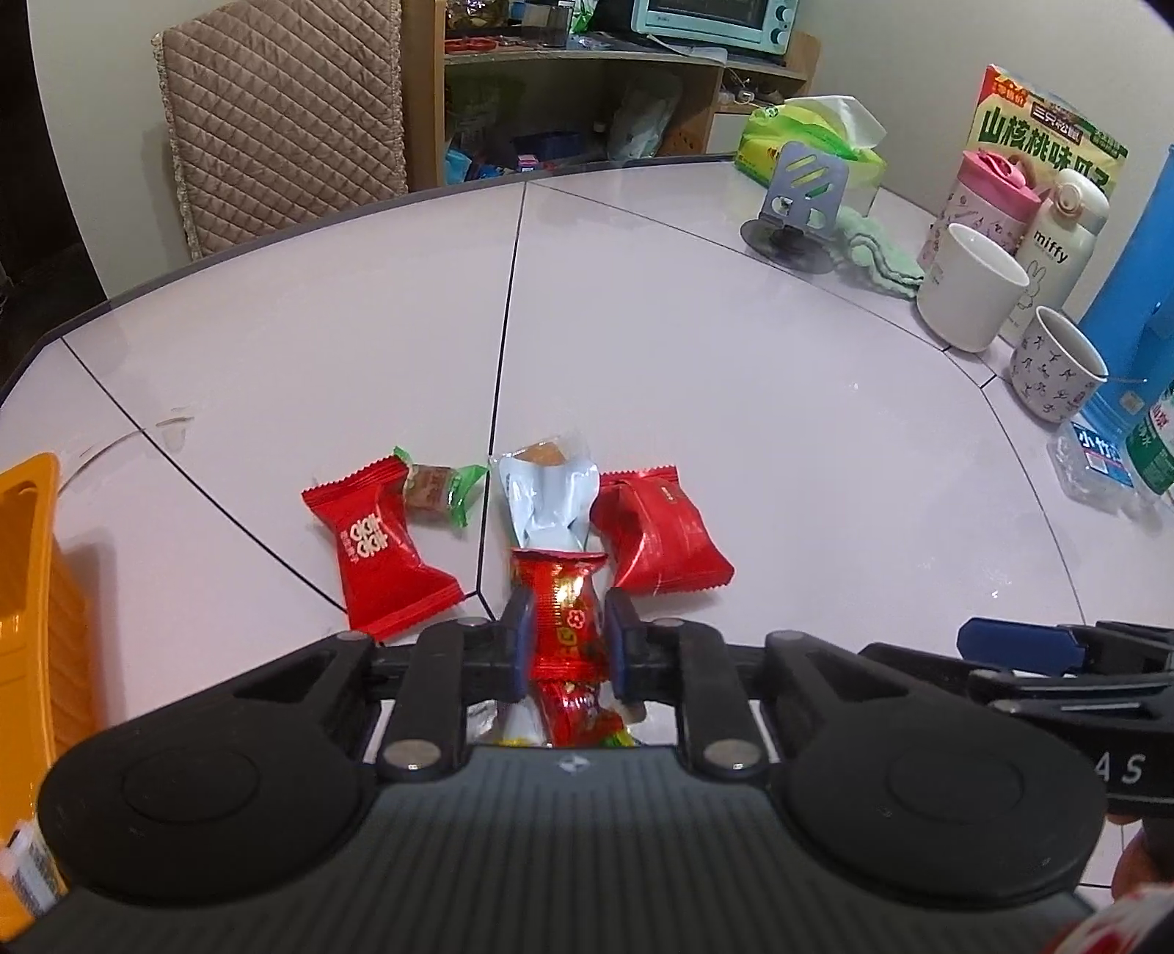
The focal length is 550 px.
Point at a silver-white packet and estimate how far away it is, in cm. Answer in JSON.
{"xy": [547, 503], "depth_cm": 21.9}
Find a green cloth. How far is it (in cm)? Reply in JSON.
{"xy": [881, 249], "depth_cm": 39.4}
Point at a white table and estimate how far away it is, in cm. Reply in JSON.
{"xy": [734, 351], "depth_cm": 33.1}
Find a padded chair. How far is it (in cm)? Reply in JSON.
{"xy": [286, 124], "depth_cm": 71.6}
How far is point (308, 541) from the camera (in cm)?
22.3
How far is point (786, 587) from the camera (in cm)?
23.2
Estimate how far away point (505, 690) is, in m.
0.098
